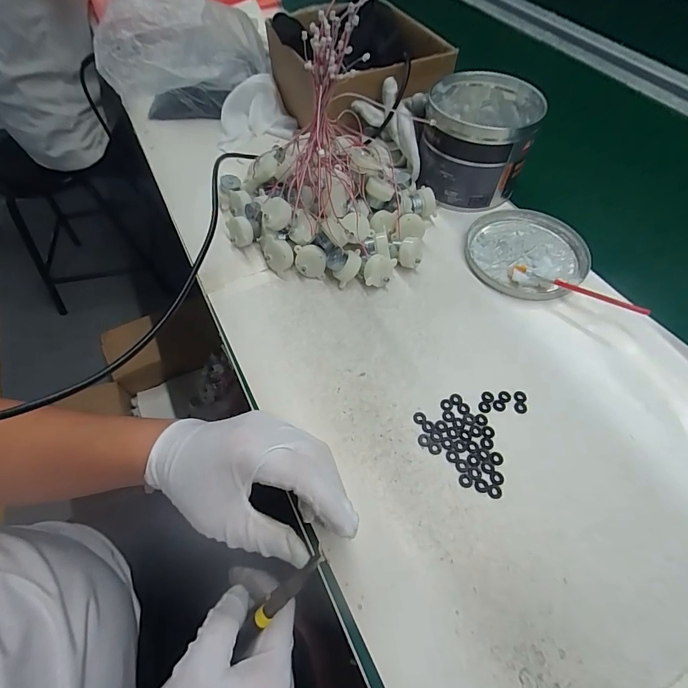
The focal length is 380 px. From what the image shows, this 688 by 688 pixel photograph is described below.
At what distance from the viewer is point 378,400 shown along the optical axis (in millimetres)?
334

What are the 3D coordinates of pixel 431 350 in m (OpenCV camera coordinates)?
(0.083, 0.006, 0.359)

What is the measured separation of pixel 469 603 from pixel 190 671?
0.180 meters

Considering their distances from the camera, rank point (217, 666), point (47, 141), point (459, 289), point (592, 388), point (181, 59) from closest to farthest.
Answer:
point (217, 666) → point (592, 388) → point (459, 289) → point (181, 59) → point (47, 141)

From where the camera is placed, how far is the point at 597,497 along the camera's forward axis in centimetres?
29.4

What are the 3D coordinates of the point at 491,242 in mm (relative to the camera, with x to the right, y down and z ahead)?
(170, -117, 439)

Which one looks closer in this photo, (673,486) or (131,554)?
(673,486)

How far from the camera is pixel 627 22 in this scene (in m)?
1.148

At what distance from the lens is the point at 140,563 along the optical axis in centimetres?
40.8

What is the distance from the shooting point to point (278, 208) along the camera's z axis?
387 mm

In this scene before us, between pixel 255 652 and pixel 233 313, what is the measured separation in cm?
27.5

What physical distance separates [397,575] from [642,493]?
7.95 inches

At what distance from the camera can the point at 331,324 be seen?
379mm

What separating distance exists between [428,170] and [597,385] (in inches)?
11.92

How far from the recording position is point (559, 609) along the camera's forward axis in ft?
0.826

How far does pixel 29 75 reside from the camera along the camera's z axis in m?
0.786

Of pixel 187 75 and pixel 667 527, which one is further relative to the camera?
pixel 187 75

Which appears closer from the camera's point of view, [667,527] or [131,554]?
[667,527]

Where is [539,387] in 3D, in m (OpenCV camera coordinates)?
(0.176, 0.039, 0.343)

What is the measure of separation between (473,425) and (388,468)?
0.269 ft

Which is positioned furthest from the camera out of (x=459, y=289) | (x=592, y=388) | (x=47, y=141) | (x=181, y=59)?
(x=47, y=141)

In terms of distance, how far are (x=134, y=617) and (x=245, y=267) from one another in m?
0.354

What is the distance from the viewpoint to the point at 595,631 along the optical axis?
24.5 cm
